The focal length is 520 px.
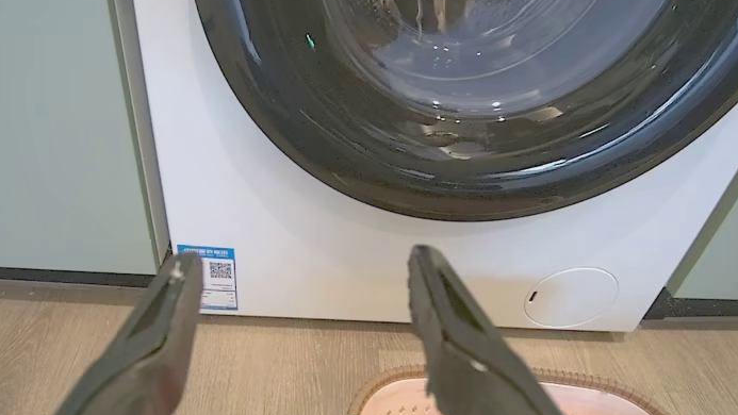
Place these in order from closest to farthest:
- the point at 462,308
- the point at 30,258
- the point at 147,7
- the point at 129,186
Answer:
the point at 462,308, the point at 147,7, the point at 129,186, the point at 30,258

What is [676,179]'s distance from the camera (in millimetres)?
557

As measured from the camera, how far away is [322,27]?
44.4cm

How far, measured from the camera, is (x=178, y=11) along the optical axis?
1.365 ft

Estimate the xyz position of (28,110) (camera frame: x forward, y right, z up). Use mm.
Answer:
(474, -331, 95)

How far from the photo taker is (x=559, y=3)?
1.500 ft

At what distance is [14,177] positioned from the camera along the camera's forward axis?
0.52 metres

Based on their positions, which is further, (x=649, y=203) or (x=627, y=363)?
(x=627, y=363)

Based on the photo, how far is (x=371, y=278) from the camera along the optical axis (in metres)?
0.63

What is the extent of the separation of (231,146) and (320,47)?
13.3 centimetres

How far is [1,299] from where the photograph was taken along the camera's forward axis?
678 mm

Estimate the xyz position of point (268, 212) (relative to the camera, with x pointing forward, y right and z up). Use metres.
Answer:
(0.558, -0.109, -0.005)

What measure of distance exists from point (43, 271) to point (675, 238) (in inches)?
29.76

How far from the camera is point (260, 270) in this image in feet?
2.02

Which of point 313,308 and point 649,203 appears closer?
point 649,203

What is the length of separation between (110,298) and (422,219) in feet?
1.49

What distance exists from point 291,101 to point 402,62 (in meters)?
0.11

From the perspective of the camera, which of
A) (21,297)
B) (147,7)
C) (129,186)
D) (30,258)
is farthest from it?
(21,297)

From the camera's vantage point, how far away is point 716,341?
76.8 centimetres

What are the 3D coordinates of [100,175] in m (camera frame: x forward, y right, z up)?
(0.527, -0.284, 0.034)

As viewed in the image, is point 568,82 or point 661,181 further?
point 661,181

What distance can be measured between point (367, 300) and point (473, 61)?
318 millimetres

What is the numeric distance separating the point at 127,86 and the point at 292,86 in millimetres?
158
